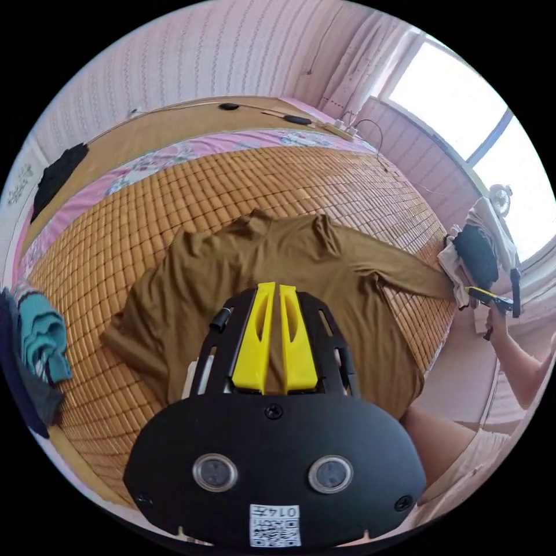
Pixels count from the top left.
Please compute the straight-line distance between the spot at pixel <178, 359> and the spot at pixel <184, 280>. I need it in metres. Return JSON. -> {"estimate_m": 0.123}
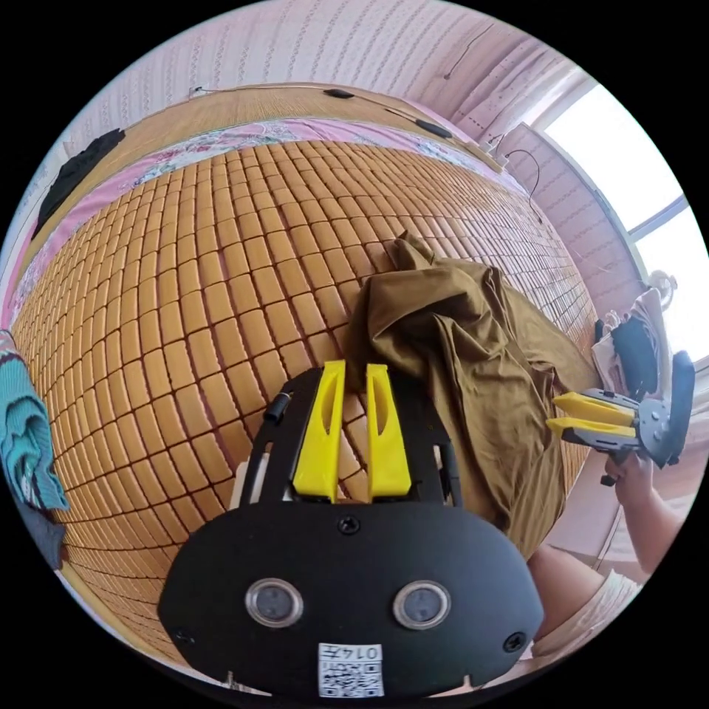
Please compute the straight-line distance between the spot at pixel <426, 218> and the spot at pixel <454, 245>. I need it in metres. Return JSON. -> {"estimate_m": 0.055}
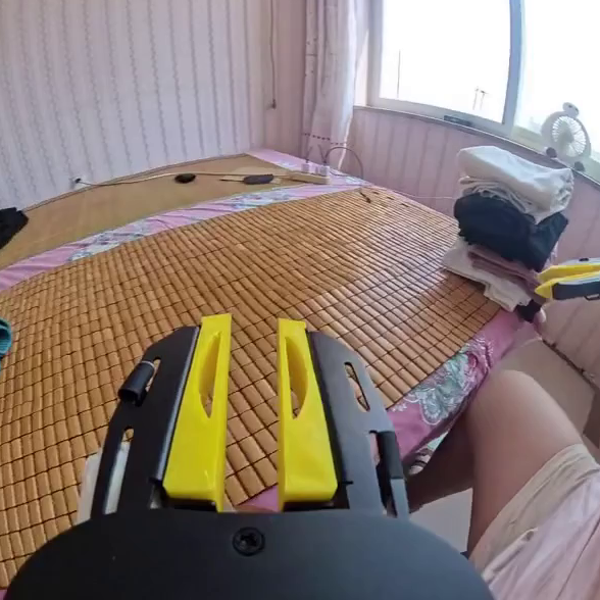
Please compute the straight-line distance between the spot at pixel <307, 554> and the spot at pixel <230, 537>. I need it in metres. Return JSON. -> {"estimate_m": 0.015}
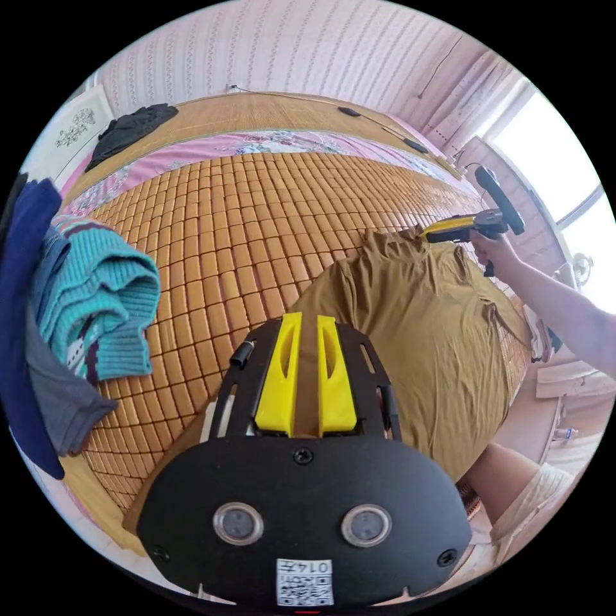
Please compute the straight-line distance between the spot at pixel <217, 431> and the spot at pixel <332, 404>. I need it in metres. Return JSON. -> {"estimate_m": 0.046}
